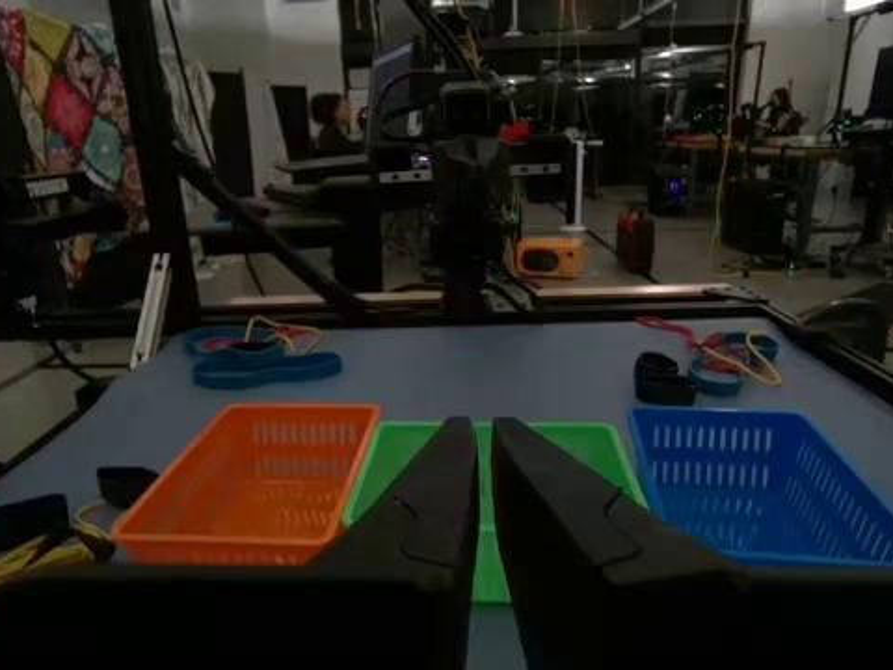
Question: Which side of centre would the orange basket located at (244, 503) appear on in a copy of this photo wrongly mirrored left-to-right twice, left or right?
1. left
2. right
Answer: 1.

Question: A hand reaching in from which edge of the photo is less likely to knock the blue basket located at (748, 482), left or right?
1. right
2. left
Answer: 2.

